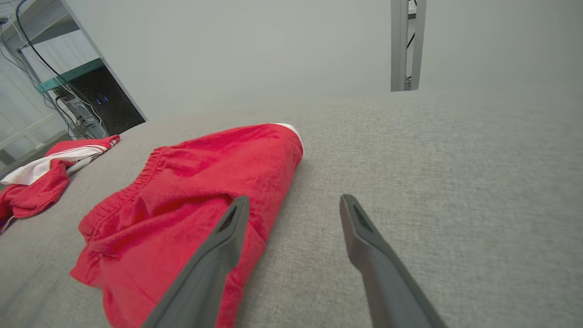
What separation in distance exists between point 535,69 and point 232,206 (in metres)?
0.674

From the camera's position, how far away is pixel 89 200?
282 millimetres

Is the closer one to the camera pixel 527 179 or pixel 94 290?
pixel 527 179

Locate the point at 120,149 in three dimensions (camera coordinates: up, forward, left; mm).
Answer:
(59, 405, 311)

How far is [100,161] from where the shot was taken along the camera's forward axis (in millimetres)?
390

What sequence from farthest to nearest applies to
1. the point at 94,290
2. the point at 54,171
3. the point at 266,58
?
the point at 266,58, the point at 54,171, the point at 94,290

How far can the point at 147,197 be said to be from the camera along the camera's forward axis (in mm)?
150

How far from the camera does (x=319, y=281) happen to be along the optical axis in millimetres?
130

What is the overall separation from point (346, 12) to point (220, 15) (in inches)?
12.97

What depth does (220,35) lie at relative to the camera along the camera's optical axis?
62.0cm

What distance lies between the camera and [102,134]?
135.1 cm

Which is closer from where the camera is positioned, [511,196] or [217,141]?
[511,196]

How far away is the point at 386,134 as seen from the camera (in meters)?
0.220

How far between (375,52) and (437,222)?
52.2 cm

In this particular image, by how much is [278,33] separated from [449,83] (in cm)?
43.3

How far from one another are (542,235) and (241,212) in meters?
0.162

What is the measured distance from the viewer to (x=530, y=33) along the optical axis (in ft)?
1.320

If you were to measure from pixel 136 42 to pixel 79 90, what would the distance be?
0.806 metres

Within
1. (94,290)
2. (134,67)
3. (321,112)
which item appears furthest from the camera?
(134,67)

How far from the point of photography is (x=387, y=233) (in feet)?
0.463

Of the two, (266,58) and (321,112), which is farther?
(266,58)

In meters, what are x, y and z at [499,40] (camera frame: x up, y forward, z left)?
(0.284, 0.430, -0.421)

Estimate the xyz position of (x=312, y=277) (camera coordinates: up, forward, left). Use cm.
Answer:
(-5.7, 13.3, -1.3)
